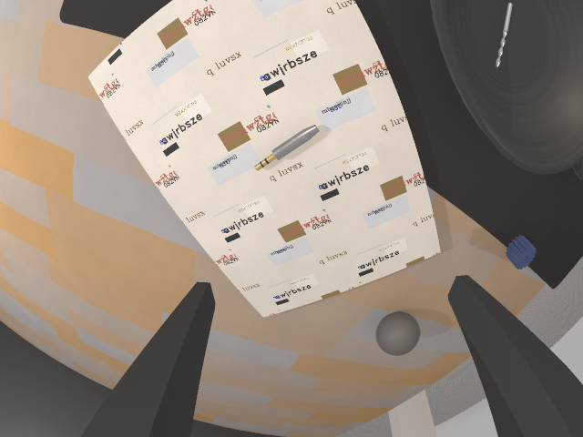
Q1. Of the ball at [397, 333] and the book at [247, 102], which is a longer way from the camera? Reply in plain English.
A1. The ball, I'd say.

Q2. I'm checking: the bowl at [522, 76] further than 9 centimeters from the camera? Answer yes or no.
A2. yes

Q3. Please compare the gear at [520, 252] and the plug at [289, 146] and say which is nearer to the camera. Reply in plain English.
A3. The plug, I think.

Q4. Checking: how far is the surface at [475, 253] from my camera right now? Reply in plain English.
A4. Depth: 20.3 centimeters.

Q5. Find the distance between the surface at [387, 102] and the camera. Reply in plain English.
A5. 13.4 centimeters.

